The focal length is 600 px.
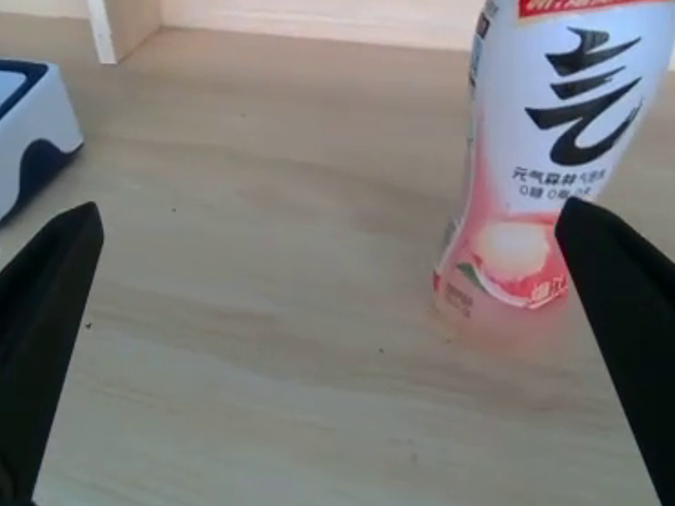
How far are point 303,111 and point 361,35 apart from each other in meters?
0.15

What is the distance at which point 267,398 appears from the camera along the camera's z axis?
25.7 centimetres

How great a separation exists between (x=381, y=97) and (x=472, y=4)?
0.457ft

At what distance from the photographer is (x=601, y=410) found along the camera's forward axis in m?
0.26

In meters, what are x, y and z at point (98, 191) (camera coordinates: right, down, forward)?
(-0.156, -0.039, 0.371)

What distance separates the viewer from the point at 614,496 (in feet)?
0.76

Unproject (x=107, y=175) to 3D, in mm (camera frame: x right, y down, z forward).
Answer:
(-156, -52, 386)

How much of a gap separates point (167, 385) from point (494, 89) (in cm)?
18.5

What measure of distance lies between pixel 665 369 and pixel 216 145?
1.170ft

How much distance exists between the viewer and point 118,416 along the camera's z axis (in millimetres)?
248

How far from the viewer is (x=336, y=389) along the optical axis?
10.31 inches

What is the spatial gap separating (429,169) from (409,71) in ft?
0.48

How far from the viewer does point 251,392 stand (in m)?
0.26

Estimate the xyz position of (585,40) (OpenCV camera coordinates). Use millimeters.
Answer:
(81, -70, 201)

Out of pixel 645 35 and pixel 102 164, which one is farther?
pixel 102 164

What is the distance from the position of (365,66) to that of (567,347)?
31.5 centimetres

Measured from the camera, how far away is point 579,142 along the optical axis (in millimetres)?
227

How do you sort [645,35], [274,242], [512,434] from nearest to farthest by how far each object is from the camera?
[645,35]
[512,434]
[274,242]

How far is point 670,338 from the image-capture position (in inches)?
3.70

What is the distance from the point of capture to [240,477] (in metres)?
0.23

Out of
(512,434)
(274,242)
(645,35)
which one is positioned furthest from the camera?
(274,242)

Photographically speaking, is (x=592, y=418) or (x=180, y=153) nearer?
(x=592, y=418)

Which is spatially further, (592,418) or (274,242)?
(274,242)
